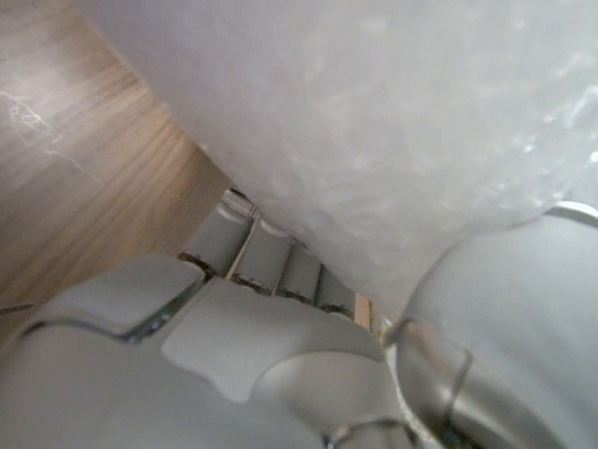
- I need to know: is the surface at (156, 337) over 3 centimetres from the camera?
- yes
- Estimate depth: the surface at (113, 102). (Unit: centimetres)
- ~19.0 centimetres
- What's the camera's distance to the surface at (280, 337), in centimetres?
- ~6.3 centimetres
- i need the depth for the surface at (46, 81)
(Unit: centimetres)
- ~15.9 centimetres
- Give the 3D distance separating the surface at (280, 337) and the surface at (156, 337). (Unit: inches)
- ~1.0 inches
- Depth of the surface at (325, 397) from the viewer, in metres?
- ~0.054 metres
